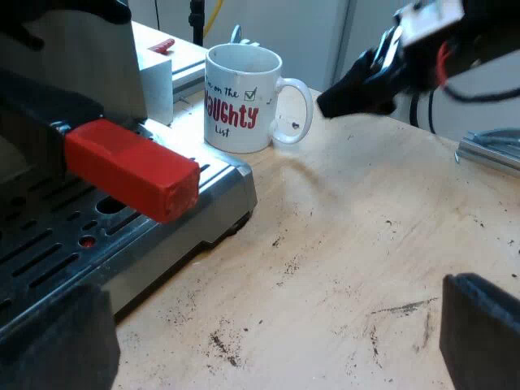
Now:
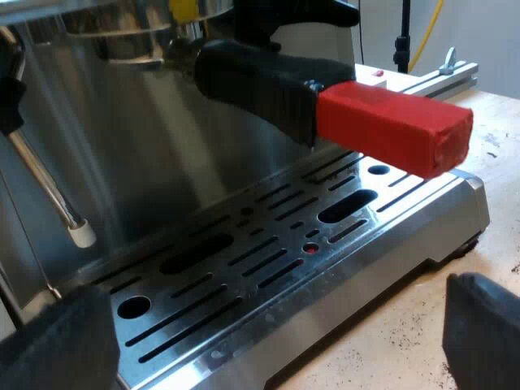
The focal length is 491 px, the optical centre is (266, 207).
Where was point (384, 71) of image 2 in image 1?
[175, 41]
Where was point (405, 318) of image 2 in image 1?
[181, 296]
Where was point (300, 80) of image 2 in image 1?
[46, 121]
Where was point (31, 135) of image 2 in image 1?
out of view
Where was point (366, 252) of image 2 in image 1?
[142, 242]
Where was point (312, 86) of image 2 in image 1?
[58, 128]
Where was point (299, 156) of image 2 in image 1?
hidden
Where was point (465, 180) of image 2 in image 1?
[236, 168]
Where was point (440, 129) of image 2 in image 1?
[169, 185]
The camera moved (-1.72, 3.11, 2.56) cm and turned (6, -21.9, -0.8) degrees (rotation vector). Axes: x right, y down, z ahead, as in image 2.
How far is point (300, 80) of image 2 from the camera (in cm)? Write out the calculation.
Match in image 1: (46, 121)
Lens distortion: small
With the camera's turn undone = (46, 121) rotated by (-6, 21.9, 0.8) degrees = (249, 177)
Parallax in y = 177 - 80 = 97 px
Pixels from centre = 177 - 207 = -30 px
Depth = (focal length · move down - pixels from centre · move ahead) / parallax = (491 · 3.11 - (-30) · 2.56) / 97 = (1527.01 - (-76.8)) / 97 = 1603.81 / 97 = 16.5 cm
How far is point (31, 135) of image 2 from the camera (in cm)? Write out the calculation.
Match in image 1: out of view, so can't triangulate
Estimated depth ≈ 27.3 cm
